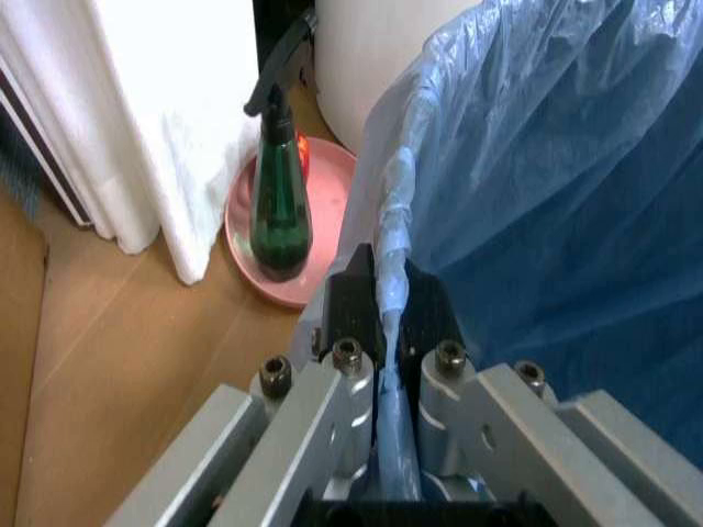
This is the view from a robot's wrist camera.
The depth at the crinkly light blue bag seen at <548, 187> is 0.202 m.
Seen from the camera, of the surface at <443, 399> and the pink saucer seen at <247, 247> the further one is the pink saucer seen at <247, 247>.
The z-distance from the camera to the green spray bottle seen at <280, 202> is 0.388 m.
The distance between the lens and the surface at <647, 271> is 0.208 m.
From the viewpoint of this photo, the surface at <551, 249> is 0.225 m away.
The distance between the lens and the surface at <654, 292> is 0.209 m.
